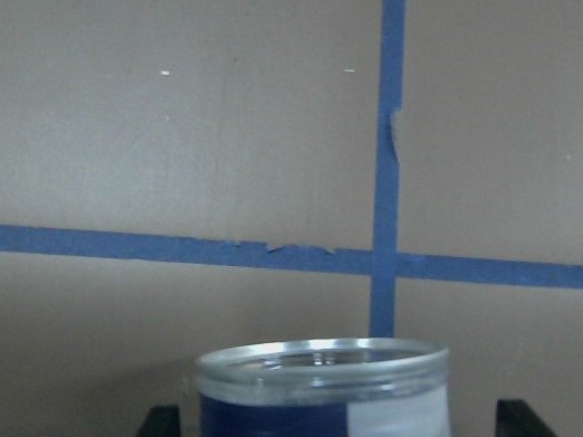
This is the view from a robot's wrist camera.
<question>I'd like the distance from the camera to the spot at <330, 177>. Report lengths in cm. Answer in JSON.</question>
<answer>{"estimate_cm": 20.4}</answer>
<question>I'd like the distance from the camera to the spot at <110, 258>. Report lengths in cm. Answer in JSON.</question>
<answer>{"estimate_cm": 19.1}</answer>
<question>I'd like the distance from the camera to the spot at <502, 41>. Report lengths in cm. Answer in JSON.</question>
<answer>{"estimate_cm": 21.9}</answer>
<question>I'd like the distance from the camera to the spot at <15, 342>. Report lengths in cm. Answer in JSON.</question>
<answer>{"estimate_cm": 18.4}</answer>
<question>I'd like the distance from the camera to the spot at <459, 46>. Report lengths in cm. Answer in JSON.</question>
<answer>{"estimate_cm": 21.7}</answer>
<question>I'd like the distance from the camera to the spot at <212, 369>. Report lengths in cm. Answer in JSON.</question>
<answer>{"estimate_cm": 18.3}</answer>
